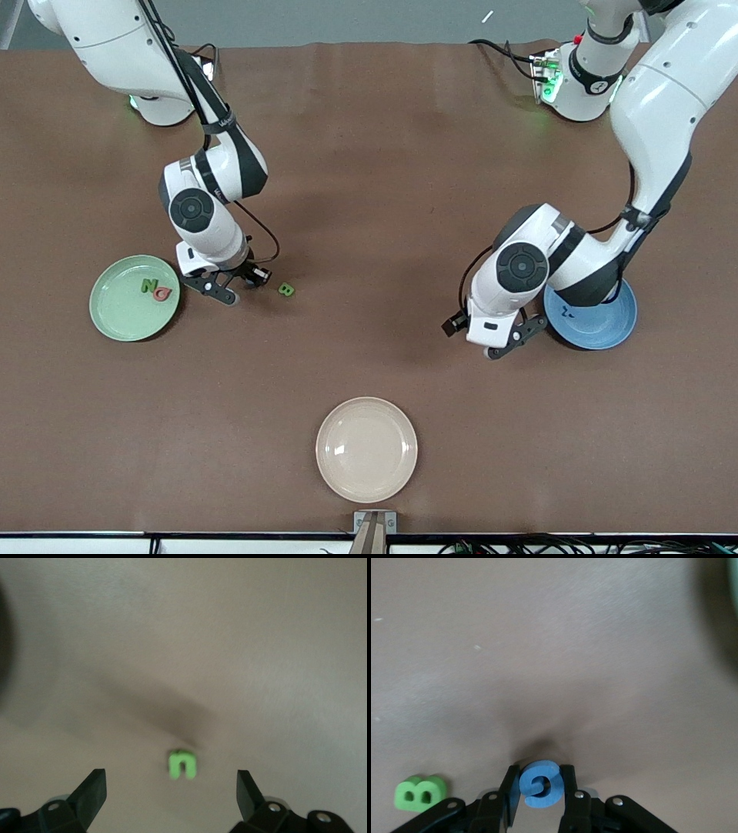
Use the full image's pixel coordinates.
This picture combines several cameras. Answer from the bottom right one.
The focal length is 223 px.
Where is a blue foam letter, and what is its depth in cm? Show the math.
Position in the image: (538, 783)
Edge pixels: (535, 762), (547, 806)
Size in pixels = √((547 − 535)² + (806 − 762)²) = 46 px
Real size ≈ 3.2 cm
Distance = focal length × real size / size in pixels = 223 × 3.2 / 46 = 15.5 cm
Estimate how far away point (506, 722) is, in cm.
15.3
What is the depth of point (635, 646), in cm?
14.5
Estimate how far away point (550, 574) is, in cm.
13.8
